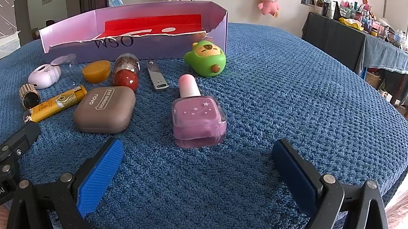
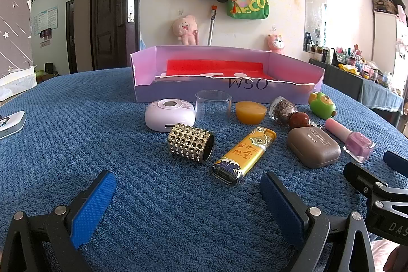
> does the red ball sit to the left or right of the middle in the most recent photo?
right
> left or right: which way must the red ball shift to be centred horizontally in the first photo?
right
